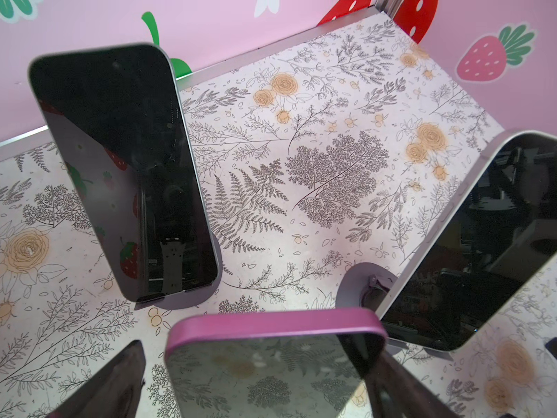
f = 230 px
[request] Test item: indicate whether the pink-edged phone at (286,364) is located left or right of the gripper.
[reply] The answer is right.
